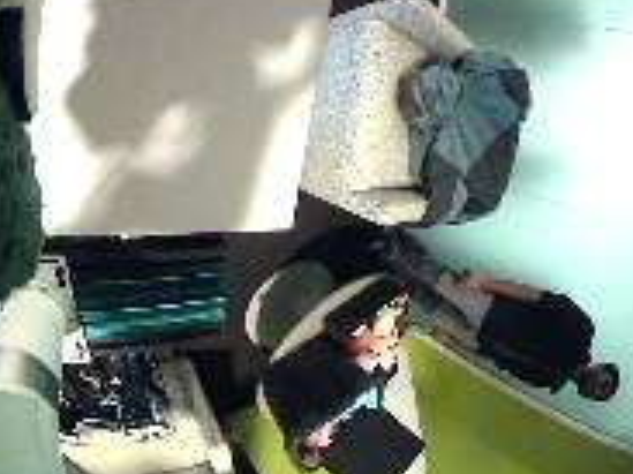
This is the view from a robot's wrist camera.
How far from the camera would you say pixel <202, 351> is? (Unit: metres) Round it. Leave out the unit.
1.3
How far from the camera would you say pixel <361, 295> is? (Unit: metres) Round it. Leave out the unit.
1.1
How far from the camera would you say pixel <451, 19> is? (Unit: metres) Round it. Leave out the unit.
1.4
How far from the camera would you say pixel <243, 216> is? (Unit: metres) Round it. Leave out the unit.
0.3
How far from the camera would you say pixel <472, 237> is? (Unit: metres) Round it. Leave out the unit.
1.7
How far from the camera would you say pixel <223, 361> is? (Unit: metres) Round it. Leave out the unit.
1.4
What distance separates pixel <243, 216> from pixel <472, 237>? (Unit: metres) Round it. Leave out the unit.
1.8
